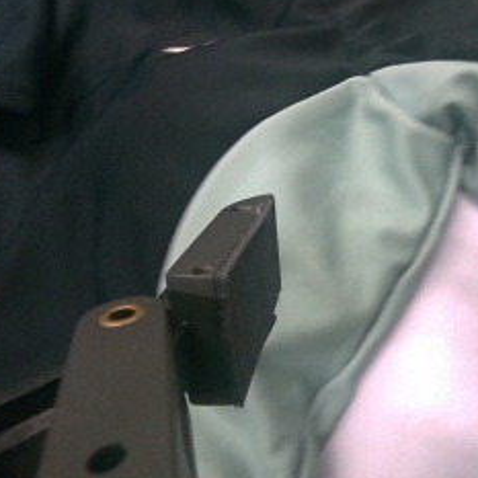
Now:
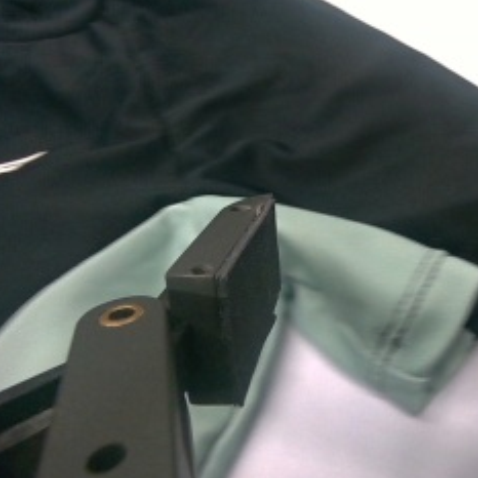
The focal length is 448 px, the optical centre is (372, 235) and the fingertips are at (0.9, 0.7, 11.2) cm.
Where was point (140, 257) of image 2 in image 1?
[332, 113]
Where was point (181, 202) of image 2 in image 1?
[361, 75]
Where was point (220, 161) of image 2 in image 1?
[394, 44]
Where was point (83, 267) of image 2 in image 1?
[288, 110]
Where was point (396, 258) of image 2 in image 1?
out of view
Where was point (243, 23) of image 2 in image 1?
out of view
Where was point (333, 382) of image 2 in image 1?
out of view
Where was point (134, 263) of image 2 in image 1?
[328, 116]
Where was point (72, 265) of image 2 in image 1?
[279, 108]
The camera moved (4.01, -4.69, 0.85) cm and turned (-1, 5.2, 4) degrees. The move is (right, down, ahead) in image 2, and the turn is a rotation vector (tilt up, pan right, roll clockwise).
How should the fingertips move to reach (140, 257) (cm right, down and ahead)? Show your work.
Match in image 1: (332, 113)
Lens distortion: small
Without the rotation = (332, 113) rotated by (1, -5.2, -4) degrees = (281, 107)
Parallax in y = 107 − 257 = -150 px
Pixels from centre = 107 − 235 = -128 px
Depth = (focal length × move down − pixels from centre × move ahead) / parallax = (448 × (-4.69) − (-128) × 0.85) / (-150) = (-2101.12 − (-108.8)) / (-150) = -1992.32 / (-150) = 13.3 cm
Right of the camera = (x − centre x) × depth / focal length = (140 − 372) × 13.3 / 448 = -6.9 cm
Down from the camera = (y − centre y) × depth / focal length = (257 − 235) × 13.3 / 448 = 0.7 cm
From the fingertips = (right, down, depth) − fingertips = (-6.9, 0.7, 13.3) − (0.9, 0.7, 11.2) = (-7.8, 0.0, 2.1) cm
Between the fingers? no
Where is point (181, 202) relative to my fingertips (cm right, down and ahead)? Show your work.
Match in image 1: (361, 75)
Lens distortion: small
Without the rotation = (361, 75) rotated by (1, -5.2, -4) degrees = (308, 67)
Parallax in y = 67 − 202 = -135 px
Pixels from centre = 67 − 235 = -168 px
Depth = (focal length × move down − pixels from centre × move ahead) / parallax = (448 × (-4.69) − (-168) × 0.85) / (-135) = (-2101.12 − (-142.8)) / (-135) = -1958.32 / (-135) = 14.5 cm
Right of the camera = (x − centre x) × depth / focal length = (181 − 372) × 14.5 / 448 = -6.2 cm
Down from the camera = (y − centre y) × depth / focal length = (202 − 235) × 14.5 / 448 = -1.1 cm
From the fingertips = (right, down, depth) − fingertips = (-6.2, -1.1, 14.5) − (0.9, 0.7, 11.2) = (-7.1, -1.8, 3.3) cm
Between the fingers? no
